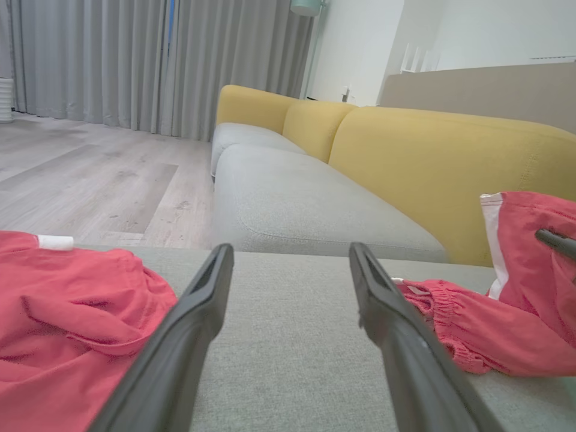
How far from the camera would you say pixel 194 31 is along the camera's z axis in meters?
3.066

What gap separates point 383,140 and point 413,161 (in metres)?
0.237

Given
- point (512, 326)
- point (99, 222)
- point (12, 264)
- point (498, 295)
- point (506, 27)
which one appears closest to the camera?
point (12, 264)

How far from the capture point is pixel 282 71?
3.386 meters

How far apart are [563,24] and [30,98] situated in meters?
4.070

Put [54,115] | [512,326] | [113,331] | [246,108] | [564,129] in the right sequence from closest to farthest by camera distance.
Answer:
[113,331], [512,326], [564,129], [246,108], [54,115]

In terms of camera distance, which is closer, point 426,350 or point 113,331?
point 426,350

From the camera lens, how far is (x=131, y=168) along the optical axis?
191.8cm

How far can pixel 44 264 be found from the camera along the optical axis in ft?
0.765

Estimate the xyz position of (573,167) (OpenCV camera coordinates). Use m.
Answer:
(0.665, -0.114, 0.660)

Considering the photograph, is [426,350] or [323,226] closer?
[426,350]

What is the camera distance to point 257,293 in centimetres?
32.3

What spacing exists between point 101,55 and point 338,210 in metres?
3.368

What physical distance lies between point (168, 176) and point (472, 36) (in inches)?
75.02

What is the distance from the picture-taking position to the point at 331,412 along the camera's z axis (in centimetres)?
20.3

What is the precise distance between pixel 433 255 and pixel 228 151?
987 mm

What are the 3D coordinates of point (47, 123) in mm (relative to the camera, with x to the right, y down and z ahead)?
(-2195, -845, 2653)

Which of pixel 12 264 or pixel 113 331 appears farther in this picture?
pixel 12 264

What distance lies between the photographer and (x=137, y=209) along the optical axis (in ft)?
4.458

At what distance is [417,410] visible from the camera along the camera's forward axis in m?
0.060

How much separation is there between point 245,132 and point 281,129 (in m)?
0.726

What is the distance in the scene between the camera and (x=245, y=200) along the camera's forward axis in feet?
2.407

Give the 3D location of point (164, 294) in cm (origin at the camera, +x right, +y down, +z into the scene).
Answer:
(-11.3, 7.2, 26.5)
